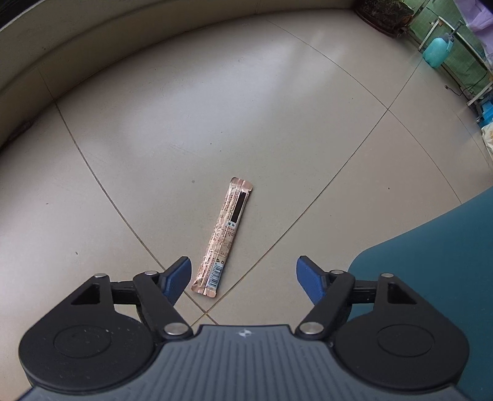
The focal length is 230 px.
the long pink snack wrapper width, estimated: 2.5 centimetres
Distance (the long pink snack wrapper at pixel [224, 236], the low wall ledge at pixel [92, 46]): 40.3 centimetres
